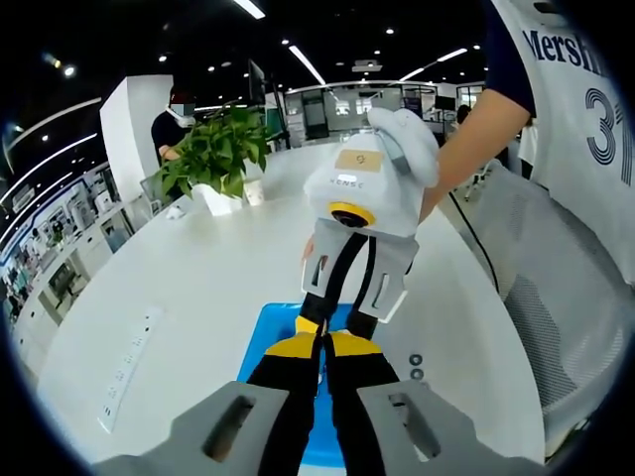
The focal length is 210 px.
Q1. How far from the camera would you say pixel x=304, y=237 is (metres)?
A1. Roughly 0.442 metres

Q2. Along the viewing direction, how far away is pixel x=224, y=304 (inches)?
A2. Roughly 12.0 inches

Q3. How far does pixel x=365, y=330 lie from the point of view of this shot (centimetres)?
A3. Roughly 14.5 centimetres

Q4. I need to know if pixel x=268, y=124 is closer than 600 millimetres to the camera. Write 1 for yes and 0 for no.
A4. 0

